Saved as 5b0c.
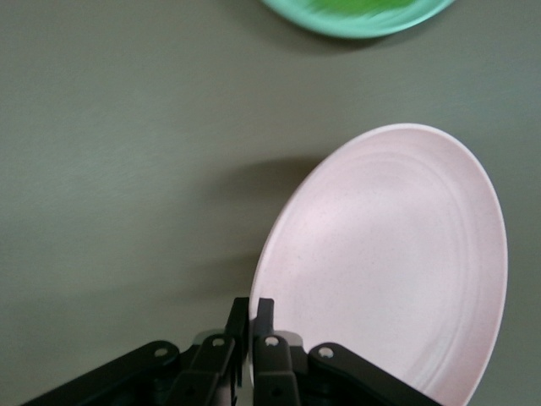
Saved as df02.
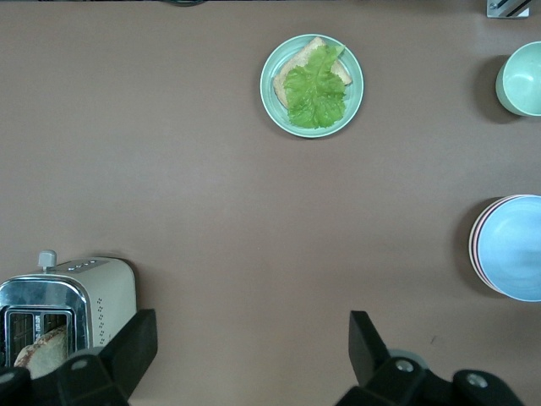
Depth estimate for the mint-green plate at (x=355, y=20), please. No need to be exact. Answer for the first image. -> Roughly 233 millimetres.
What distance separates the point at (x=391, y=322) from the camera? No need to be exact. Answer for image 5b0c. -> Roughly 219 millimetres.
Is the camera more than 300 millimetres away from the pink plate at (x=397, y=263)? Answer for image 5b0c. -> No.
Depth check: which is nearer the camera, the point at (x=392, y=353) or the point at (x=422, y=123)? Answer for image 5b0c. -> The point at (x=392, y=353).
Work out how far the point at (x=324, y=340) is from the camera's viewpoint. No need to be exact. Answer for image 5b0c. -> Roughly 199 millimetres.
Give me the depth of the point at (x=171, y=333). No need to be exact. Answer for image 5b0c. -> Roughly 258 millimetres.
